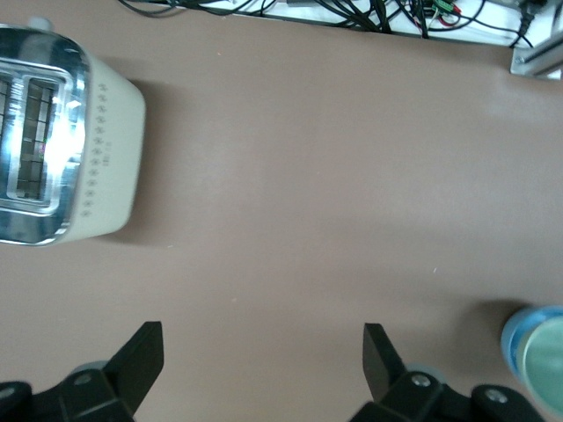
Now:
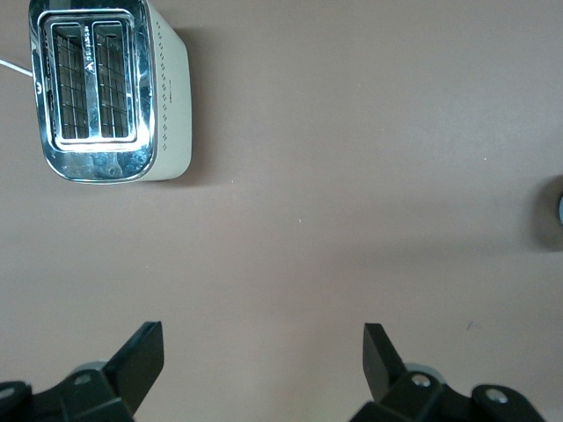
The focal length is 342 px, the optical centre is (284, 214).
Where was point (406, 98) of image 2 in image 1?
[366, 193]
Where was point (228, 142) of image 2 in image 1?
[173, 205]
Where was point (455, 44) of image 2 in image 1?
[423, 147]
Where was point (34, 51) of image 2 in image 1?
out of view
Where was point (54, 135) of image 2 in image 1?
out of view
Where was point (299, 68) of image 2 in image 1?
[260, 142]
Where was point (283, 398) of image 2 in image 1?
out of view
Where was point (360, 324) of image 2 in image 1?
[282, 421]
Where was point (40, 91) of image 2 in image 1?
out of view
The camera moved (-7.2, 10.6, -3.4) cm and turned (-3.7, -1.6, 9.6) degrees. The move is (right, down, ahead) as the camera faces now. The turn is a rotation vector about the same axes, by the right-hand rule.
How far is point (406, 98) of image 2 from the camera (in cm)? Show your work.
Match in image 1: (366, 193)
Lens distortion: small
With the camera's turn undone = (366, 193) rotated by (3.7, 1.6, -9.6) degrees = (370, 156)
Disparity in y = 156 - 98 = 58 px
Pixels from centre = 156 - 214 = -58 px
Depth = (focal length × move down - pixels from centre × move ahead) / disparity = (342 × 10.6 - (-58) × (-3.4)) / 58 = (3625.2 - 197.2) / 58 = 3428 / 58 = 59.1 cm
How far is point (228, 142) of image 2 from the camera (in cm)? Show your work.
Match in image 1: (173, 205)
Lens distortion: small
With the camera's turn undone = (173, 205) rotated by (3.7, 1.6, -9.6) degrees = (181, 201)
Disparity in y = 201 - 142 = 59 px
Pixels from centre = 201 - 214 = -13 px
Depth = (focal length × move down - pixels from centre × move ahead) / disparity = (342 × 10.6 - (-13) × (-3.4)) / 59 = (3625.2 - 44.2) / 59 = 3581 / 59 = 60.7 cm
